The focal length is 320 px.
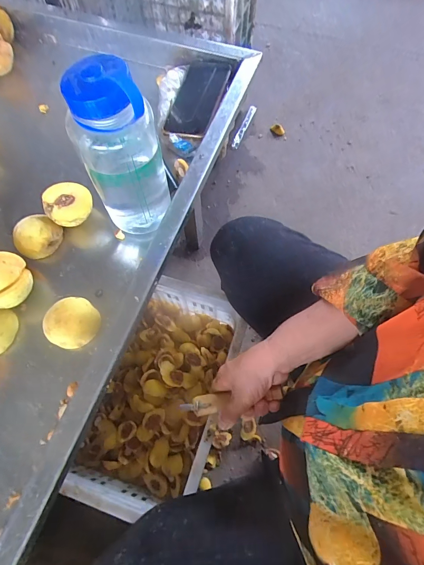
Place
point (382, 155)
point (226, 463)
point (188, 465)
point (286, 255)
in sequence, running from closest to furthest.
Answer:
point (286, 255), point (188, 465), point (226, 463), point (382, 155)

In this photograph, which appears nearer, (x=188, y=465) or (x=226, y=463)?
(x=188, y=465)

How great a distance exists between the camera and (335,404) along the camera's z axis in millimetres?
296

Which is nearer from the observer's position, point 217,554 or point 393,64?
point 217,554

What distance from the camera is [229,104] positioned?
0.498 m

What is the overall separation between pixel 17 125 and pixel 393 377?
2.397 ft

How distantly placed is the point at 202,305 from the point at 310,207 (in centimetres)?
53.0

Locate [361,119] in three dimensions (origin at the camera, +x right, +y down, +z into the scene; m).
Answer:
(0.501, -0.545, 1.083)

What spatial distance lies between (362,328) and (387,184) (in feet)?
2.709

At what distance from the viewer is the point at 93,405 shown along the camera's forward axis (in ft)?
1.103

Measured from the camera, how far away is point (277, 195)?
38.21 inches

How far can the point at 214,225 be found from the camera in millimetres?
930

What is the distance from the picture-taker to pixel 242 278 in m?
0.473

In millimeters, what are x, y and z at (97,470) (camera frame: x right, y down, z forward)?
(-200, 329, 565)

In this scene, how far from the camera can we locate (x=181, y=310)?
70.1cm

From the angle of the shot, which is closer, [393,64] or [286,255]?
[286,255]

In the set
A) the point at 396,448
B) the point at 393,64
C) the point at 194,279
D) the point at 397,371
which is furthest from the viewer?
the point at 393,64

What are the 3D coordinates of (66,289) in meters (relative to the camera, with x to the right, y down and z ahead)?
(-0.196, 0.009, 0.435)

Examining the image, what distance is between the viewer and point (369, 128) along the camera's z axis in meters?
1.067

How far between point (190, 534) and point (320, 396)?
22.1 centimetres

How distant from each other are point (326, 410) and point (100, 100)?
1.132 ft

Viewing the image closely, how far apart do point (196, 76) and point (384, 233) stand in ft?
2.122

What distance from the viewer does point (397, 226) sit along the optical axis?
90.1cm
